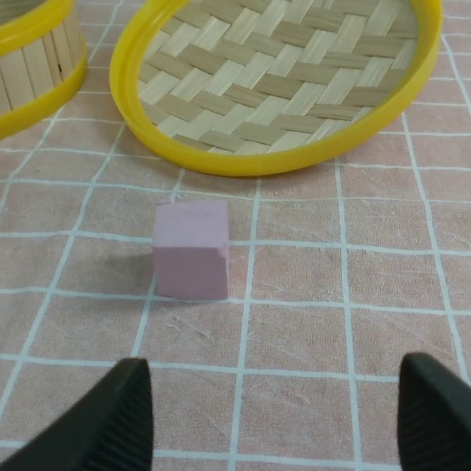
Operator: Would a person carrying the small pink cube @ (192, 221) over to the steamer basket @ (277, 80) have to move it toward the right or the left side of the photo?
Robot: right
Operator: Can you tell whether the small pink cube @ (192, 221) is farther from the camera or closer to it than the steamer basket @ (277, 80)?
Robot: closer
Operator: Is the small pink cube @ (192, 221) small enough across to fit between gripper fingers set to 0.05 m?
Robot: yes
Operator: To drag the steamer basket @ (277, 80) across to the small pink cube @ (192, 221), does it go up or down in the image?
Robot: down
